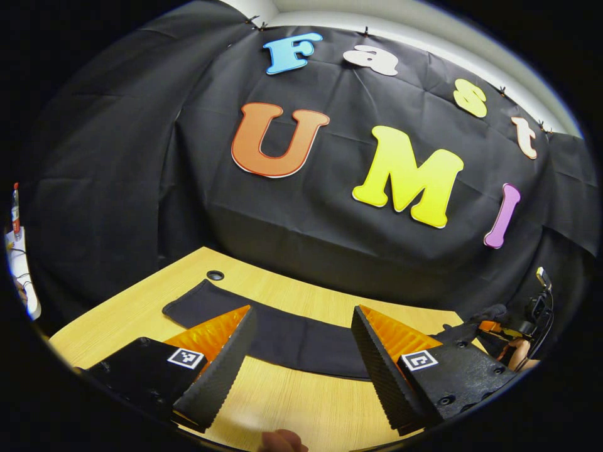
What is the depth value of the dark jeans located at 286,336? It's about 37.5 cm away.
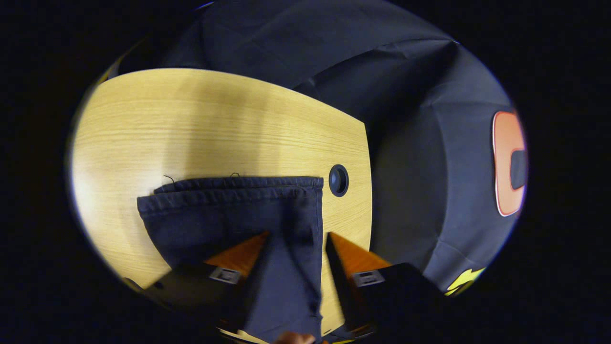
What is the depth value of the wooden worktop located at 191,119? It's about 9.8 cm away.
